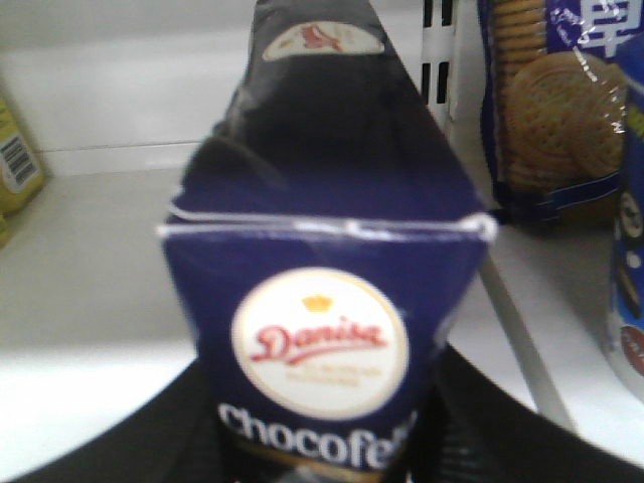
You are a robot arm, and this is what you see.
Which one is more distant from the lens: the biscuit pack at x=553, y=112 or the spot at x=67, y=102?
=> the spot at x=67, y=102
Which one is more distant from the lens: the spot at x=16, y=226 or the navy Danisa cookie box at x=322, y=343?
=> the spot at x=16, y=226
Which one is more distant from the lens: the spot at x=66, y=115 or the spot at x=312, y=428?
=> the spot at x=66, y=115
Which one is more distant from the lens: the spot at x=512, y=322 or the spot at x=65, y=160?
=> the spot at x=65, y=160
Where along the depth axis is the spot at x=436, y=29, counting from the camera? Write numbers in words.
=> thirty-one centimetres
